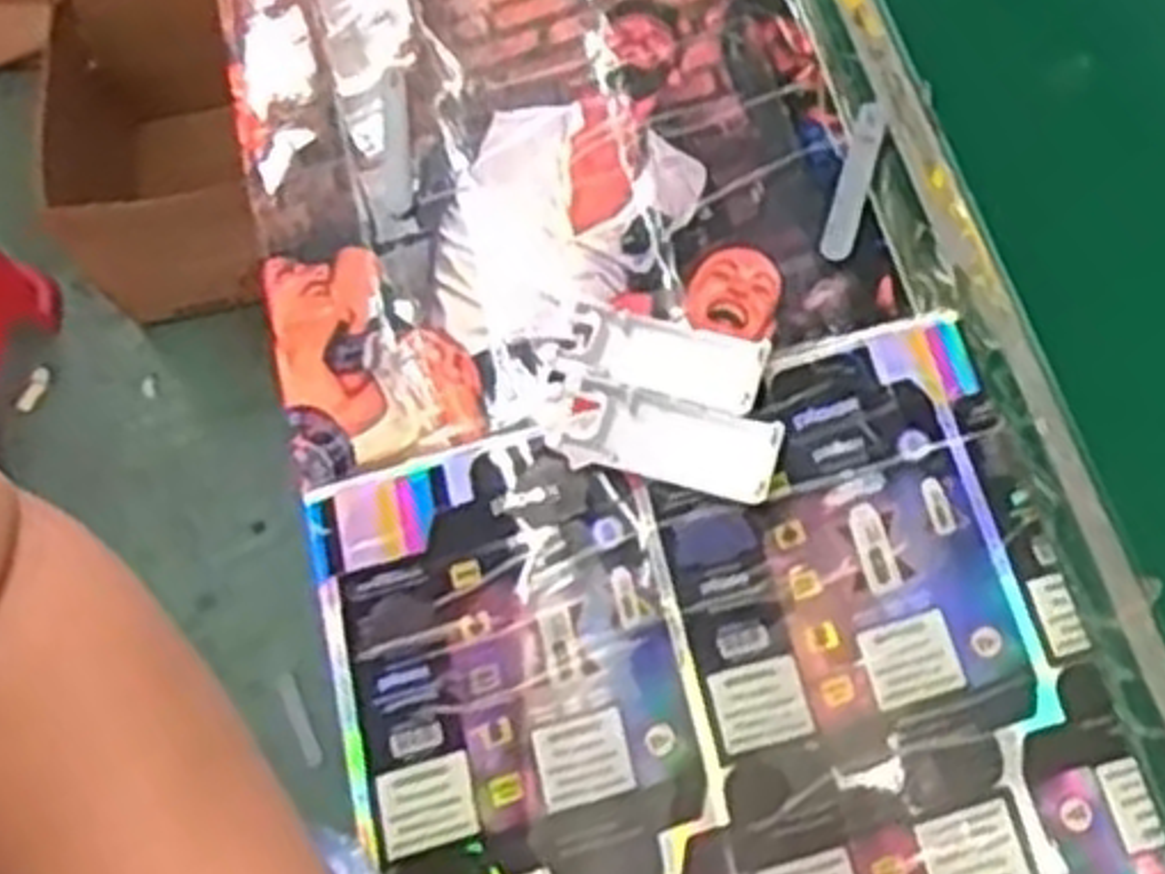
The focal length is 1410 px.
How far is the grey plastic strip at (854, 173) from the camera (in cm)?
73.0
